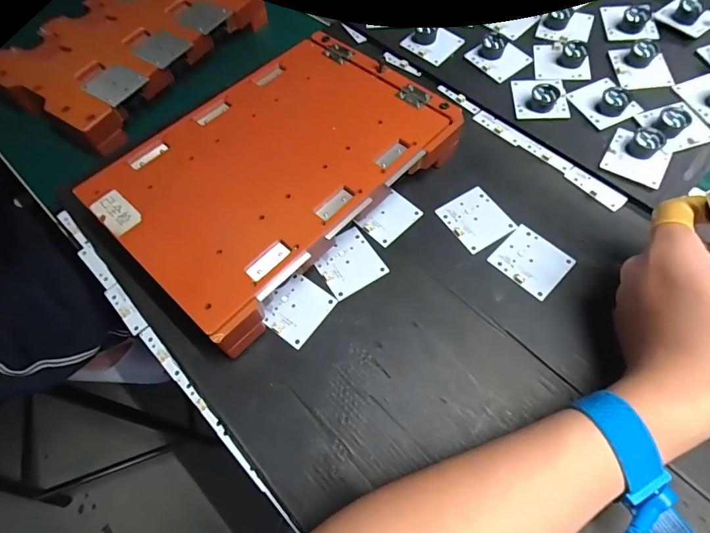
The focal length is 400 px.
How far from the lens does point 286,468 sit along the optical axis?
0.238 metres

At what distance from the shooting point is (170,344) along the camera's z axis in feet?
0.911

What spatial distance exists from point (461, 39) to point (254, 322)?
1.099ft

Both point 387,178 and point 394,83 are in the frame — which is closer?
point 387,178

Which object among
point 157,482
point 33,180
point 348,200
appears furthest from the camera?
point 157,482

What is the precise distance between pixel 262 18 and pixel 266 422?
1.398 ft

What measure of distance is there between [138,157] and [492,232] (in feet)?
0.886

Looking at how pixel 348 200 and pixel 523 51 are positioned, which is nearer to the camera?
pixel 348 200

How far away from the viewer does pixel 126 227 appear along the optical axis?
262 mm

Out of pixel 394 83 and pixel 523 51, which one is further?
pixel 523 51

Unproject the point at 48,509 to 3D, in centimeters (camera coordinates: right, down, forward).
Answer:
(-61.0, 48.4, 79.4)

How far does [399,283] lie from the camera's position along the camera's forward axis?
0.947 ft

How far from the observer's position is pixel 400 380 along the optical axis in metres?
0.258

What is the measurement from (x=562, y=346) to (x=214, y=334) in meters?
0.221

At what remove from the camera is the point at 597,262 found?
287 millimetres

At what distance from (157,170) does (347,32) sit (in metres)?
0.256

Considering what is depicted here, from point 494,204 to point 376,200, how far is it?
100mm

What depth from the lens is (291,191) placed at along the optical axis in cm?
27.5

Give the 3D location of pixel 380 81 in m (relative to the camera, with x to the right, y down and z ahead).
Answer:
(0.021, -0.151, 0.325)

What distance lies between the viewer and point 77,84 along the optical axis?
0.362 meters

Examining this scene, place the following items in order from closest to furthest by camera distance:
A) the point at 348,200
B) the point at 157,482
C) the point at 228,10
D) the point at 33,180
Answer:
the point at 348,200 < the point at 33,180 < the point at 228,10 < the point at 157,482

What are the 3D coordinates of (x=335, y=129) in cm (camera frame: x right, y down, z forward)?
(-1.5, -10.3, 30.2)

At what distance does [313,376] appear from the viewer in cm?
26.1
